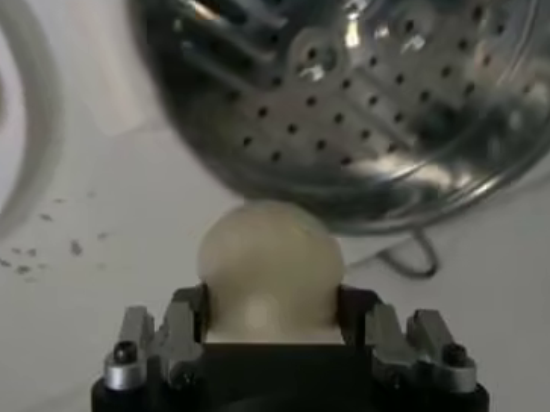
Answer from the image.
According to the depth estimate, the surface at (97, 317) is 533 mm from the camera.
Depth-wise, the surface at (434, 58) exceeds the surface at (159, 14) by 51 mm.
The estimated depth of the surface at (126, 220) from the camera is 502 mm.
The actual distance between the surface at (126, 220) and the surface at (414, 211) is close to 294 mm.
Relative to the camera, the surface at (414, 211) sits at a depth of 334 mm.
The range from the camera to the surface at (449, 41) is 357 mm.
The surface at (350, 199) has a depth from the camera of 352 mm.
